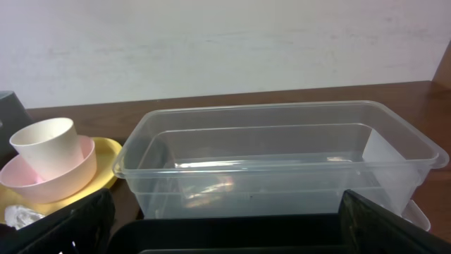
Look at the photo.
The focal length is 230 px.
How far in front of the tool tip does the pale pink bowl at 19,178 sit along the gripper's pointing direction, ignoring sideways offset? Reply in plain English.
The gripper's remaining advance to be level with the pale pink bowl at 19,178 is 176 mm.
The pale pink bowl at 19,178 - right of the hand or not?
No.
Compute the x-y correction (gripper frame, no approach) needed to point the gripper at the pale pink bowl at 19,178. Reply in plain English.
Aligning the claw with the pale pink bowl at 19,178 in the gripper frame takes 278 mm to the left and 122 mm down.
